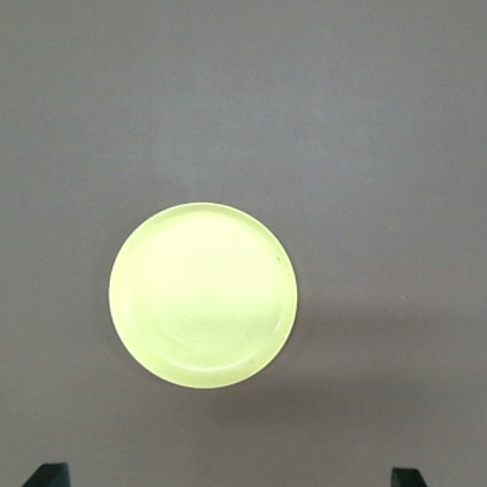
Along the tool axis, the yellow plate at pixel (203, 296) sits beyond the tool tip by 39 centimetres.
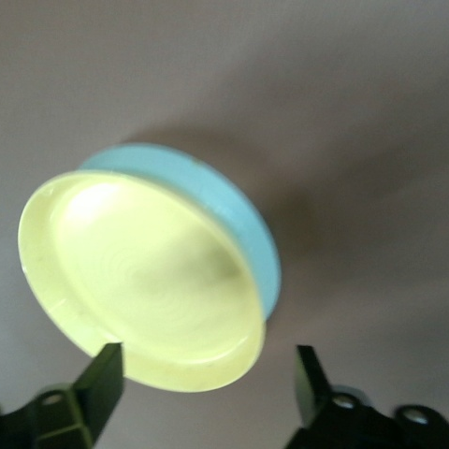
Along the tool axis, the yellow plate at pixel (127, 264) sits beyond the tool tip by 8 centimetres.
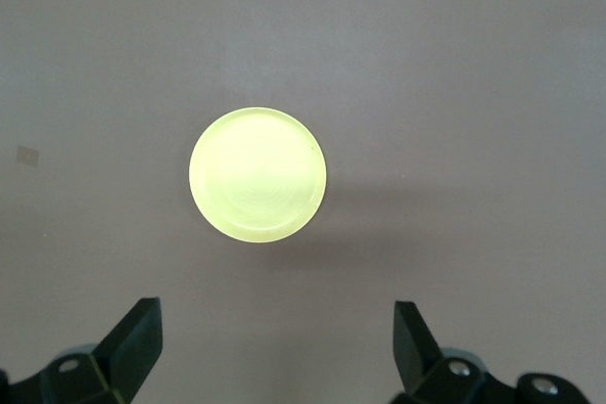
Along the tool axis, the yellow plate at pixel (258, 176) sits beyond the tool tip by 39 centimetres.
